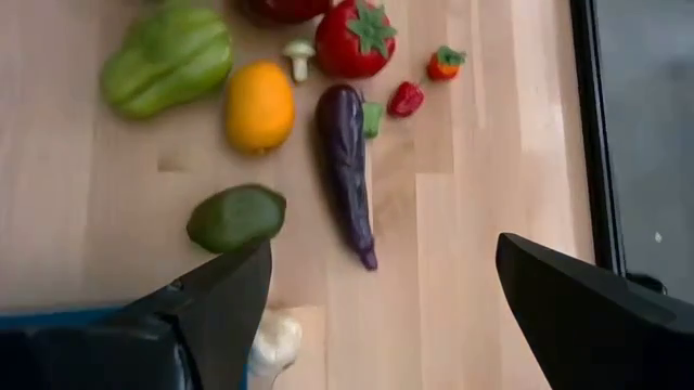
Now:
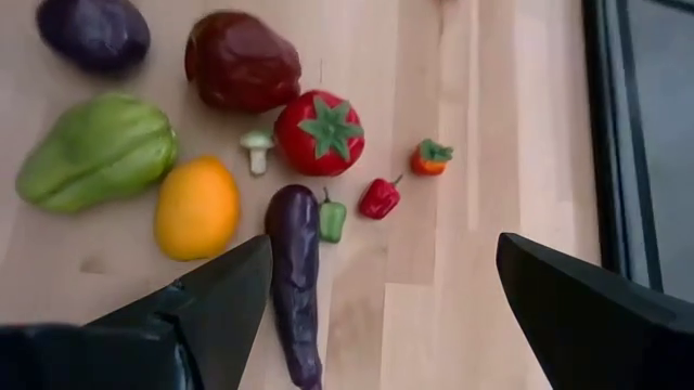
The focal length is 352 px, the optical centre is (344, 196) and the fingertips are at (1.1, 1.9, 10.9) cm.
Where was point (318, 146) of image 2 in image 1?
[361, 45]
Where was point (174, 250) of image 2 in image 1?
[250, 140]
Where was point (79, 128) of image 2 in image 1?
[157, 29]
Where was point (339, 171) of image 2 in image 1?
[377, 71]
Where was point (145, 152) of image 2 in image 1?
[214, 52]
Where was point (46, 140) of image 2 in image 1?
[123, 44]
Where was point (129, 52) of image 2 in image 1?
out of view
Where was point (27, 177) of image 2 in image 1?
[113, 78]
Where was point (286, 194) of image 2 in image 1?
[333, 92]
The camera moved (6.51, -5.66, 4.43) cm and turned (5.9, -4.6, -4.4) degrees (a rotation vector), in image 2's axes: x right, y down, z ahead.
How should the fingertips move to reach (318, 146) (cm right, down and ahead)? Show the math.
In image 1: (361, 45)
Lens distortion: small
Without the rotation = (361, 45) rotated by (-5.9, 4.6, 4.4) degrees = (398, 88)
Parallax in x = 398 - 318 = 80 px
Pixels from centre = 398 - 344 = 54 px
Depth = (focal length * move right - pixels from centre * move ahead) / parallax = (352 * 6.51 - 54 * 4.43) / 80 = (2291.52 - 239.22) / 80 = 2052.3 / 80 = 25.7 cm
Right of the camera = (x - centre x) * depth / focal length = (318 - 344) * 25.7 / 352 = -1.9 cm
Down from the camera = (y - centre y) * depth / focal length = (146 - 196) * 25.7 / 352 = -3.7 cm
Offset = (right, down, depth) - fingertips = (-1.9, -3.7, 25.7) - (1.1, 1.9, 10.9) = (-3.0, -5.6, 14.8) cm
Would closing now pinch that exact spot? no
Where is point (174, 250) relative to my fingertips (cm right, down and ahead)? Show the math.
In image 1: (250, 140)
Lens distortion: small
Without the rotation = (250, 140) rotated by (-5.9, 4.6, 4.4) degrees = (284, 172)
Parallax in x = 284 - 174 = 110 px
Pixels from centre = 284 - 344 = -60 px
Depth = (focal length * move right - pixels from centre * move ahead) / parallax = (352 * 6.51 - (-60) * 4.43) / 110 = (2291.52 - (-265.8)) / 110 = 2557.32 / 110 = 23.2 cm
Right of the camera = (x - centre x) * depth / focal length = (174 - 344) * 23.2 / 352 = -11.2 cm
Down from the camera = (y - centre y) * depth / focal length = (250 - 196) * 23.2 / 352 = 3.6 cm
Offset = (right, down, depth) - fingertips = (-11.2, 3.6, 23.2) - (1.1, 1.9, 10.9) = (-12.3, 1.7, 12.3) cm
Would closing now pinch that exact spot? no
